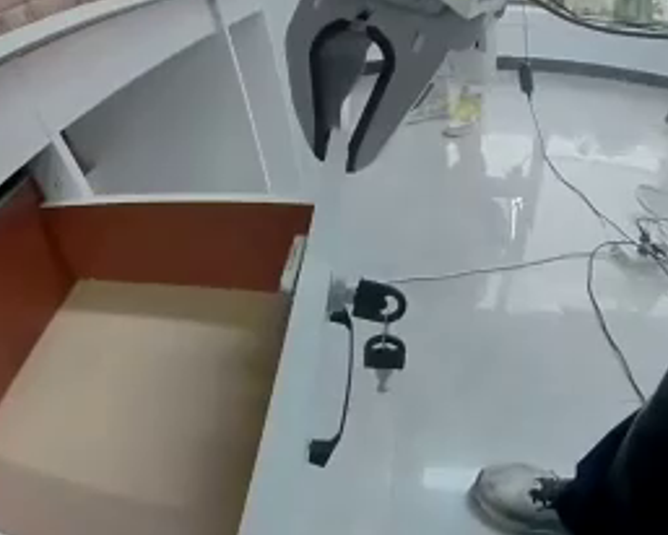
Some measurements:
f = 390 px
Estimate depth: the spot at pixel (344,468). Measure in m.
0.653 m
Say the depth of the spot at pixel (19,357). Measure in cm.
27.6 cm
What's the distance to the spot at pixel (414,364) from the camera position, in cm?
83.1 cm
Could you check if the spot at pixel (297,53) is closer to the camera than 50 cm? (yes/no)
Yes
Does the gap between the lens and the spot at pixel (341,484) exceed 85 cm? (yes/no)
No
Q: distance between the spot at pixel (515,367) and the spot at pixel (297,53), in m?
0.773 m
